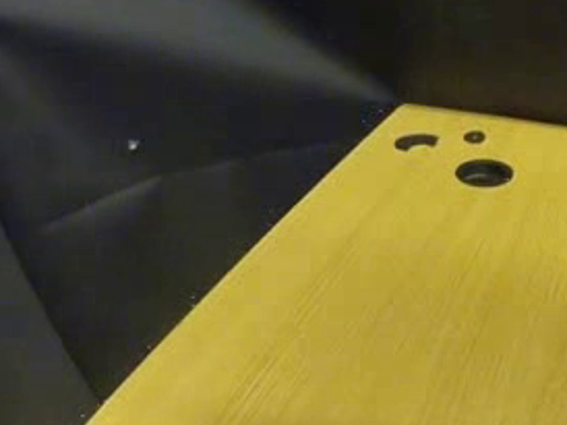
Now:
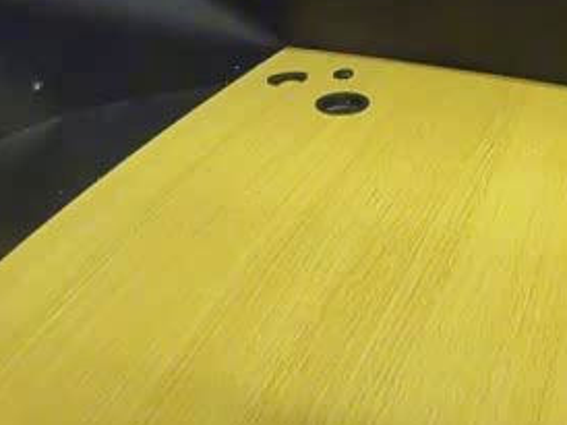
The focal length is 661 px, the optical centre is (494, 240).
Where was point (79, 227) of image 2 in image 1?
[224, 321]
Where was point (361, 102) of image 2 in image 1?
[502, 171]
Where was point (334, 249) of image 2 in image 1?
[527, 349]
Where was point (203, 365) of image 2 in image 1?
out of view
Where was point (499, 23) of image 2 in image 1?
out of view
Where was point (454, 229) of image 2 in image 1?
out of view
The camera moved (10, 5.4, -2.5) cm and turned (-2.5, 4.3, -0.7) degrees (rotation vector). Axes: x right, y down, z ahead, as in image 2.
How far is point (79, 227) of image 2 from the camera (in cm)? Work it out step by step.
Same point in image 1: (224, 321)
Lens distortion: too large to triangulate
Estimated depth ≈ 43.7 cm
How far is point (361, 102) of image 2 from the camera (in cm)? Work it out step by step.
Same point in image 1: (502, 171)
Lens distortion: too large to triangulate
Estimated depth ≈ 65.6 cm
